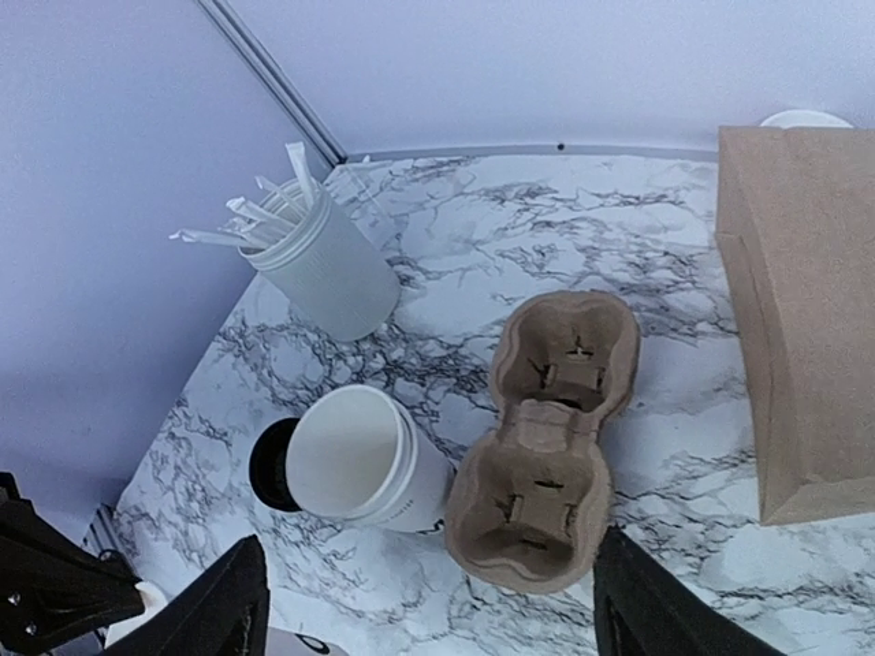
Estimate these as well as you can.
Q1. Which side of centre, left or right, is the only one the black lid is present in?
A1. Left

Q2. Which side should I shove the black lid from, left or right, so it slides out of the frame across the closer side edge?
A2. Right

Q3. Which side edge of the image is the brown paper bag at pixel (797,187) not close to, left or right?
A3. Left

